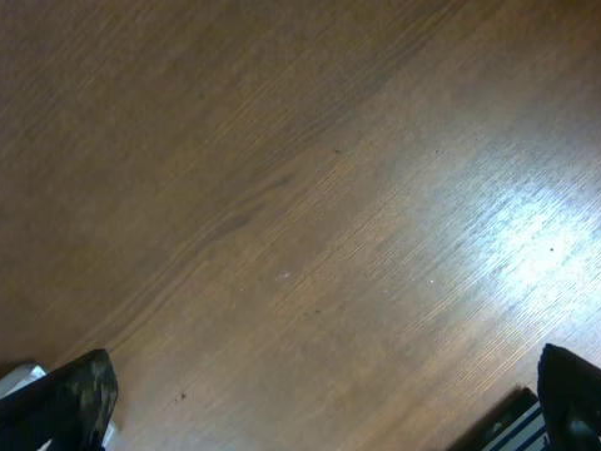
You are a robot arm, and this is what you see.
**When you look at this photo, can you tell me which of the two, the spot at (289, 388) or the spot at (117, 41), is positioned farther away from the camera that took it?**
The spot at (289, 388).

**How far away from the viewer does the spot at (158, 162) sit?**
345 millimetres.

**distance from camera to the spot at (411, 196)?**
359 millimetres.

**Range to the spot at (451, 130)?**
350 millimetres.

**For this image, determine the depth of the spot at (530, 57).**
341 millimetres.

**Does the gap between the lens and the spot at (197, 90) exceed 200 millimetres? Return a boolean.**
True

